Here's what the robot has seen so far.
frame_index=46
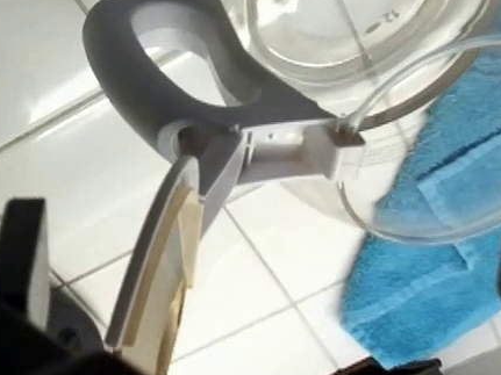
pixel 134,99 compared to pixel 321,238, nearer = pixel 134,99
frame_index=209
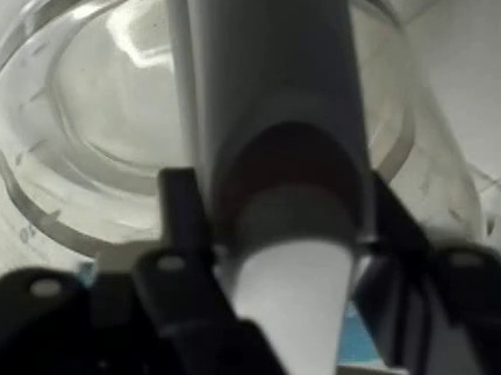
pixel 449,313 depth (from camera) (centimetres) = 11.9
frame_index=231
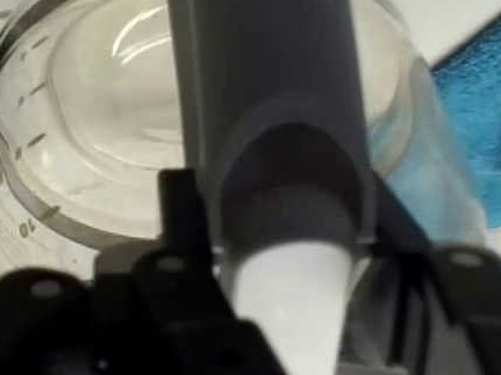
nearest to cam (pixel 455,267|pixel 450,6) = pixel 455,267
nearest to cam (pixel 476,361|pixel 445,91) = pixel 476,361
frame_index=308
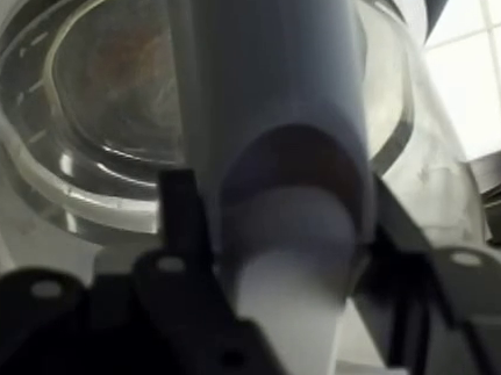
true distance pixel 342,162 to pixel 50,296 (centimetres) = 5.6
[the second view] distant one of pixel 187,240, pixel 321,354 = pixel 321,354
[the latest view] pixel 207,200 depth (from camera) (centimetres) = 15.1
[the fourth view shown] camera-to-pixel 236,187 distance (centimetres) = 14.7
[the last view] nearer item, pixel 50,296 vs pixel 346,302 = pixel 50,296
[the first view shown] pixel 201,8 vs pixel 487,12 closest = pixel 201,8
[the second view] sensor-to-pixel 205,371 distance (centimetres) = 9.7
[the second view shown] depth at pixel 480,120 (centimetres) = 35.5
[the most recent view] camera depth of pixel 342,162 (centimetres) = 14.7
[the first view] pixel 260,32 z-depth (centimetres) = 44.1
